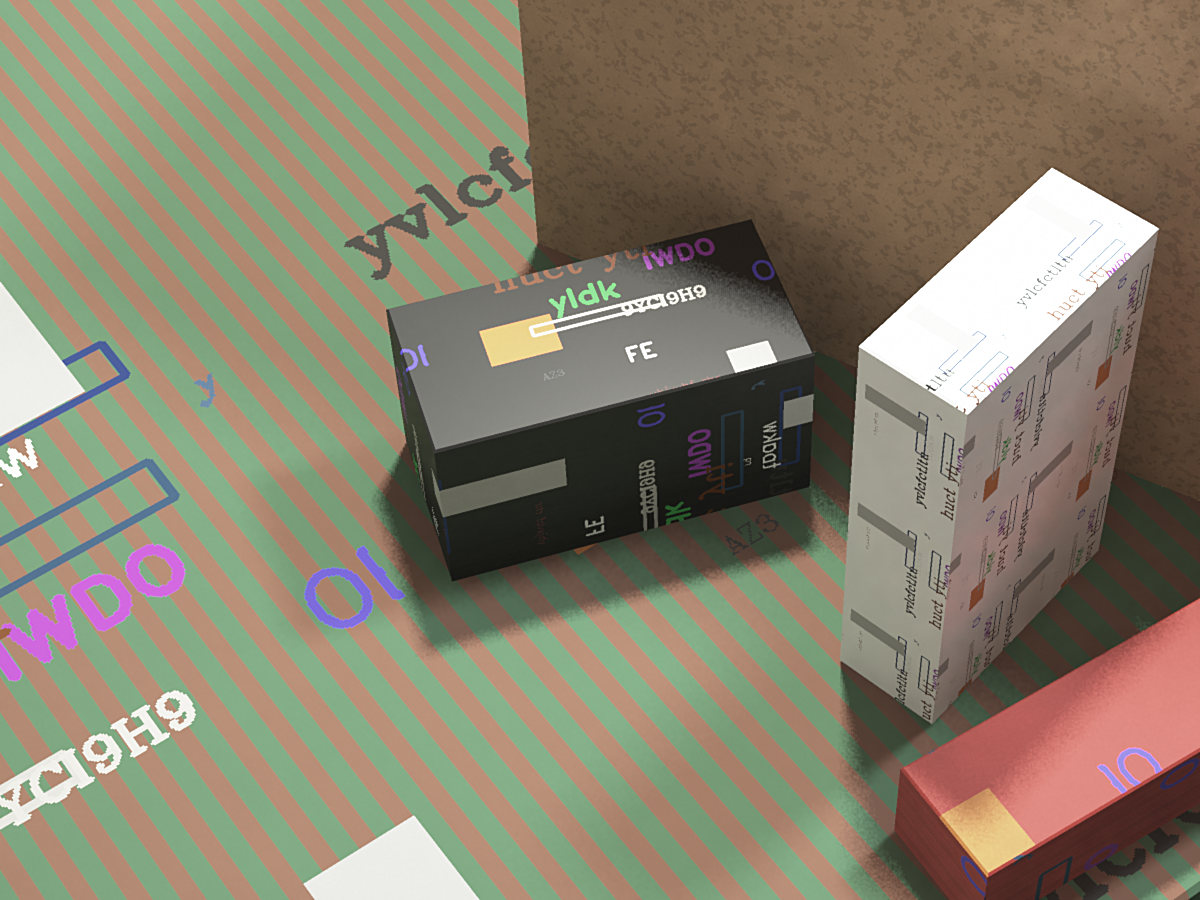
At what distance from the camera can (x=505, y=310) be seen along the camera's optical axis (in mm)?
863

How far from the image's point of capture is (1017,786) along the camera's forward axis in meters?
0.78

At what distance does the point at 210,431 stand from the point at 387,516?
7.5 centimetres

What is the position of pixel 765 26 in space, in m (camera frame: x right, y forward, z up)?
(0.052, 0.833, 0.134)

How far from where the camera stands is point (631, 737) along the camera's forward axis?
0.84 m

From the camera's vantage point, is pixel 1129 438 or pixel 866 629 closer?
pixel 866 629

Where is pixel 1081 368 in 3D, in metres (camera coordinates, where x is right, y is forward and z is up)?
(0.141, 0.770, 0.024)

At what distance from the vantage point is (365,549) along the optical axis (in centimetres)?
89.3

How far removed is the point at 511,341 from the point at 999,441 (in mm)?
180

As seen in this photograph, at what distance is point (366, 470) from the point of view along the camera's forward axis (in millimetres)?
914

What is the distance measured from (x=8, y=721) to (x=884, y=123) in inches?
13.45

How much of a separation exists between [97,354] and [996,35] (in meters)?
0.35

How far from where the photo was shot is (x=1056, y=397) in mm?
767

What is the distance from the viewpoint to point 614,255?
34.50 inches

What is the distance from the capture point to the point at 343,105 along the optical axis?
1.03 metres

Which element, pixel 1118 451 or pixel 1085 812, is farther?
pixel 1118 451

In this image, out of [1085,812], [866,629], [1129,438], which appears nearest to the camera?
[1085,812]

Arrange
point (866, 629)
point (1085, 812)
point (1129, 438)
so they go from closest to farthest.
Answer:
point (1085, 812), point (866, 629), point (1129, 438)

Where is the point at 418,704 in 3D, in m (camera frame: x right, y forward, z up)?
(-0.059, 0.854, -0.082)

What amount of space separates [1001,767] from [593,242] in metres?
0.27

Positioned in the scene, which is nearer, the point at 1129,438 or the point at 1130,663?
the point at 1130,663

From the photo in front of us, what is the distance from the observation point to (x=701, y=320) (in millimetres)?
857

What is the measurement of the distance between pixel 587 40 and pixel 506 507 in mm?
159
